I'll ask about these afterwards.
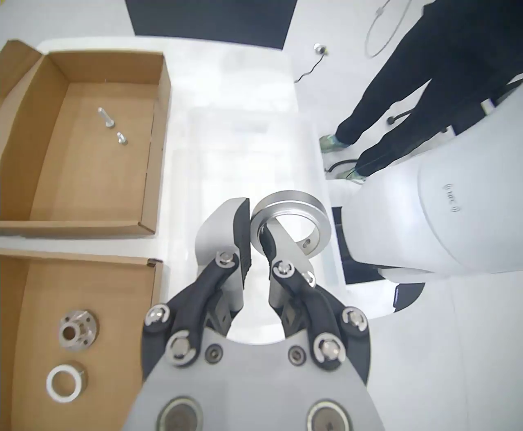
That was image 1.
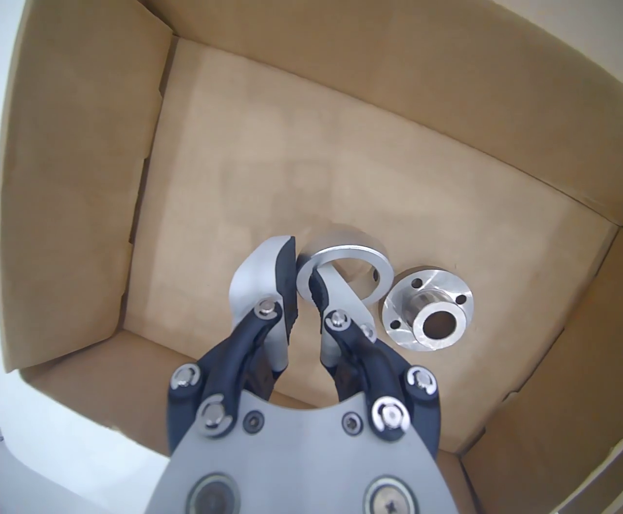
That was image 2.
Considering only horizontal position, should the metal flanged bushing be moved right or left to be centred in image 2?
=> left
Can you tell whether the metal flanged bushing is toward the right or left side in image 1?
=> left
